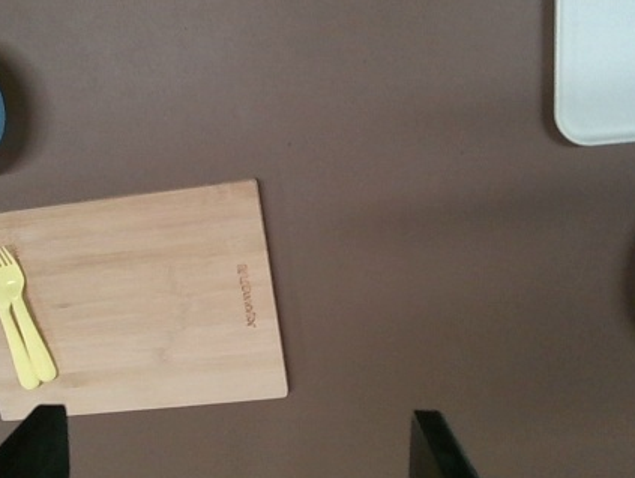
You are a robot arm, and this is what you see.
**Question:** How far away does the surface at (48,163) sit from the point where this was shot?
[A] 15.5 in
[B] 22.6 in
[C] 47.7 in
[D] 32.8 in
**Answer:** [B]

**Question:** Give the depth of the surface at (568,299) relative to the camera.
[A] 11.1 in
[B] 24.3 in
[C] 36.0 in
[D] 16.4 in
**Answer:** [B]

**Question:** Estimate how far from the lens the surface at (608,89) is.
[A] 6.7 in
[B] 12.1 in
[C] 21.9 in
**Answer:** [C]

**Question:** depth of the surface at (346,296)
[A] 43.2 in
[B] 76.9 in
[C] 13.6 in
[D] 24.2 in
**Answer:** [D]

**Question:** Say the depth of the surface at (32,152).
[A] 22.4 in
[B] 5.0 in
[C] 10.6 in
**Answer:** [A]

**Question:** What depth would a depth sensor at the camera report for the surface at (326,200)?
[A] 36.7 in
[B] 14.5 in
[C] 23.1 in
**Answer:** [C]

